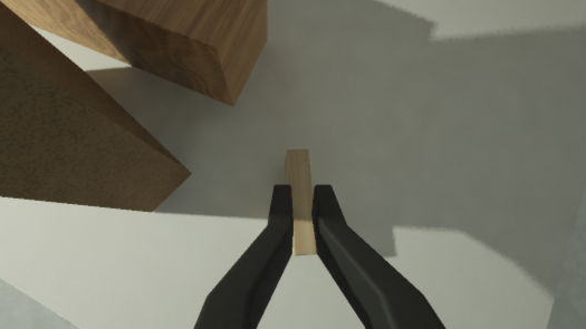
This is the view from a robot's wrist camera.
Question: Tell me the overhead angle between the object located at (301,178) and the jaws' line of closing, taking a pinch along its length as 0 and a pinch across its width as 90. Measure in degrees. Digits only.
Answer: 87

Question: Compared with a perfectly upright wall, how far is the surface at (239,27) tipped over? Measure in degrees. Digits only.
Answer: 0

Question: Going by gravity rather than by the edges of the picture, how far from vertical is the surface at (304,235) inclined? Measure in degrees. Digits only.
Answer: 90

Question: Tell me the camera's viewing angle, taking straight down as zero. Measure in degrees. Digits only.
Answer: 14

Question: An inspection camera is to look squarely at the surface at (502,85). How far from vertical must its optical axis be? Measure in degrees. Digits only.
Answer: 0

